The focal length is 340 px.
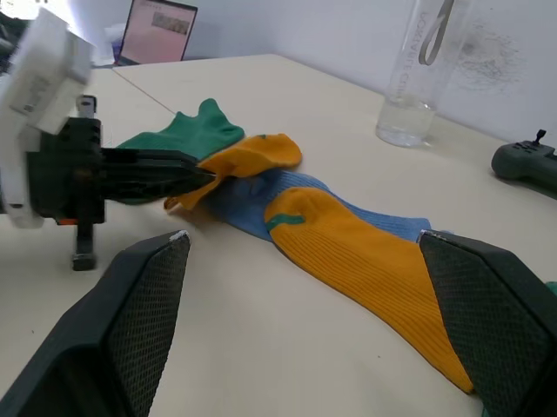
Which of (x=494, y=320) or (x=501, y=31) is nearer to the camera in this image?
(x=494, y=320)

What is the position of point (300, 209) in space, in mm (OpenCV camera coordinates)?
(18, 2, 284)

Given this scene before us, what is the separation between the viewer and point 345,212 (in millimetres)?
293

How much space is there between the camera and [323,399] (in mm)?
170

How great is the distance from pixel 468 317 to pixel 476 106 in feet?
1.84

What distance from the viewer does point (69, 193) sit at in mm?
187

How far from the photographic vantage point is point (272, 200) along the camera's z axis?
0.29 m

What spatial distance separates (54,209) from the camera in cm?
18.9

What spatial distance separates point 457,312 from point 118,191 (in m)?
0.20

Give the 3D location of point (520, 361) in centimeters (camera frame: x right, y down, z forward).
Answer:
(4.5, 2.8, 6.2)

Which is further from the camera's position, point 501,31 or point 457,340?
point 501,31

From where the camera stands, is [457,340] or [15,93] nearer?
[457,340]

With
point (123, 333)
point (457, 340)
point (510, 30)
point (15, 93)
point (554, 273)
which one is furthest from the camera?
point (510, 30)

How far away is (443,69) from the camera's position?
15.33 inches

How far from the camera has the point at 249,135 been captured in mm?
415

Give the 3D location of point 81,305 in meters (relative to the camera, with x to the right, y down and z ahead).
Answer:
(-0.036, 0.018, 0.061)

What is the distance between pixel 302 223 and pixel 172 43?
0.86 m

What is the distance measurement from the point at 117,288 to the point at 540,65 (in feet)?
1.95

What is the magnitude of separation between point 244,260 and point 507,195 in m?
0.31

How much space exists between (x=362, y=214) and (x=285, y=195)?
7.1 centimetres

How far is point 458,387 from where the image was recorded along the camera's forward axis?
0.604ft

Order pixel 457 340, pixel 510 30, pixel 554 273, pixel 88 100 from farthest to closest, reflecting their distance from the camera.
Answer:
1. pixel 510 30
2. pixel 554 273
3. pixel 88 100
4. pixel 457 340

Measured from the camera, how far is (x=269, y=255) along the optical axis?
0.25 m
